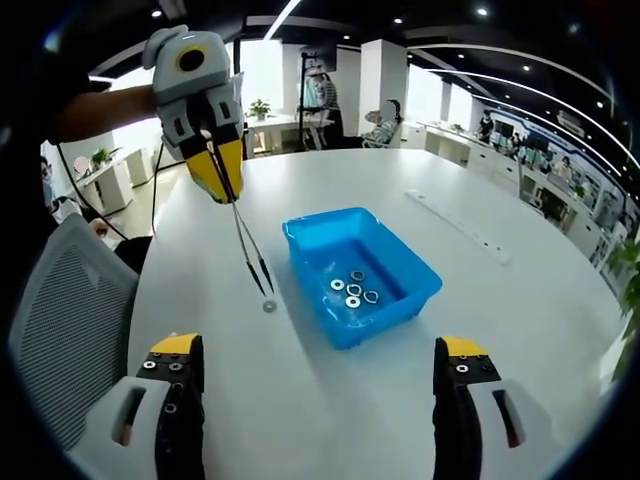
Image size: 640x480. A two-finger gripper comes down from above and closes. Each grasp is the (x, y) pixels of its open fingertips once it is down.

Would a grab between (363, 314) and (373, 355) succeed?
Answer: Yes

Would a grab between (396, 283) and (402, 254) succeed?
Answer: No

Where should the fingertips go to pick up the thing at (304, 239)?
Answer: [[291, 290], [323, 277]]

